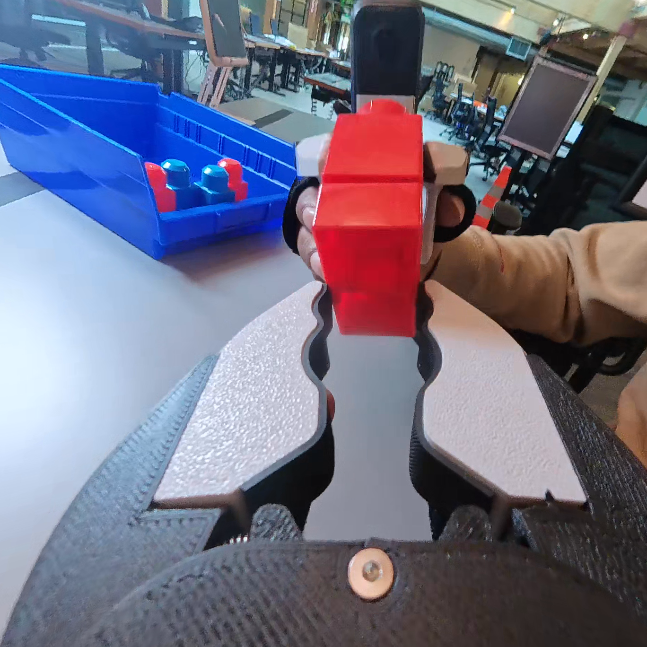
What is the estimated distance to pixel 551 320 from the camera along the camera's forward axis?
14.76 inches

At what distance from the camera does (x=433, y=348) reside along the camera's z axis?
94mm

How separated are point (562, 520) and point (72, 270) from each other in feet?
1.315

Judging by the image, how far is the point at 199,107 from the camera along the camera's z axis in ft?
1.801

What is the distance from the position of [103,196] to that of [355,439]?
0.337 meters

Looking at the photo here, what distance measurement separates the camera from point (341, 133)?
0.385ft

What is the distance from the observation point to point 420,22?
0.708ft

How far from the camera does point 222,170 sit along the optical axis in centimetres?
41.4

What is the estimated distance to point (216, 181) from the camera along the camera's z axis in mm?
415

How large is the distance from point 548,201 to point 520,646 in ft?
3.520

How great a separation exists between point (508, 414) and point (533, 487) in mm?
16

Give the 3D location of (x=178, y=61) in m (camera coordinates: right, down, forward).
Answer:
(-1.305, -2.429, 3.652)

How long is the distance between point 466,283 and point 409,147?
0.278m

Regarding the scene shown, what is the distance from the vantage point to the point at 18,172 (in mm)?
488

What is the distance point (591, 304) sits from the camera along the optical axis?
35.1 cm

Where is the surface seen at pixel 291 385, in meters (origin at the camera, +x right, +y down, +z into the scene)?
(-0.006, 0.013, 0.087)

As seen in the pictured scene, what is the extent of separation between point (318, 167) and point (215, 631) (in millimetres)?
133

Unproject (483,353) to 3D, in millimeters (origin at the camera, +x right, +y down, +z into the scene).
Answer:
(40, 7, 90)
